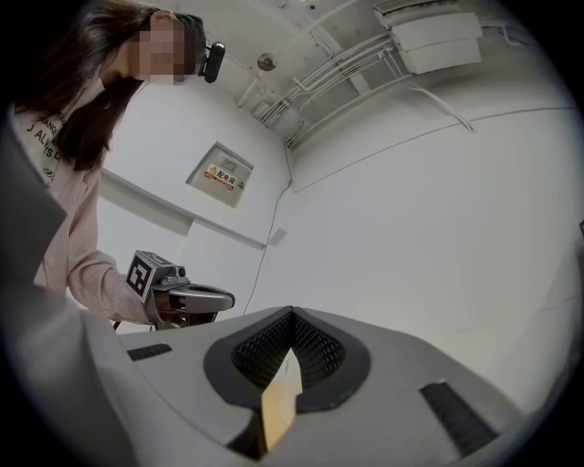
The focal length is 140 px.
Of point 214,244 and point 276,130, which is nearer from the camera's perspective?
point 214,244

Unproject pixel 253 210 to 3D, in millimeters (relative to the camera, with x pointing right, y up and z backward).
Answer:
(-366, 223, -1256)

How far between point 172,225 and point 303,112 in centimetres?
195.4

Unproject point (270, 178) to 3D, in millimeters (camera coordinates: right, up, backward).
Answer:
(-247, 635, -1497)

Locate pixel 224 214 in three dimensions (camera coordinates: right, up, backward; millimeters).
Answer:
(-551, 158, -1059)

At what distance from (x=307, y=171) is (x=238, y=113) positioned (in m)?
1.189

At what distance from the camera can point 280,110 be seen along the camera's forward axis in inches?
56.18

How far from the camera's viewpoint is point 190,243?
867 millimetres

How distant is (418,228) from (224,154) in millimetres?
1625

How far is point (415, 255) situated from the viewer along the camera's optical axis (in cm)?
51.2

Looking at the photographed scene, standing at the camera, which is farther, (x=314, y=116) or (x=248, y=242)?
(x=314, y=116)

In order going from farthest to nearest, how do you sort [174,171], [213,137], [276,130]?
[276,130], [213,137], [174,171]

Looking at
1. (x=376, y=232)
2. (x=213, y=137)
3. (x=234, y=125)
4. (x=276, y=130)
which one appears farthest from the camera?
(x=276, y=130)

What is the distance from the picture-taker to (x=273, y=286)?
3.708 ft

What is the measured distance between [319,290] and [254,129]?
1.923 meters

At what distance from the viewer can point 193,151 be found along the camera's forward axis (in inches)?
37.05

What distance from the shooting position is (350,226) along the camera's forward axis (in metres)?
0.840

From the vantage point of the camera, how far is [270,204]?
1413 millimetres

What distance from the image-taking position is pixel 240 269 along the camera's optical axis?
3.579 ft

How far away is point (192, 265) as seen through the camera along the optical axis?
848mm

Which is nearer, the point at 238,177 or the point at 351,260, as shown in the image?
the point at 351,260

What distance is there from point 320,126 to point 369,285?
1940mm

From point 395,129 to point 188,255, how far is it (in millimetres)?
1900
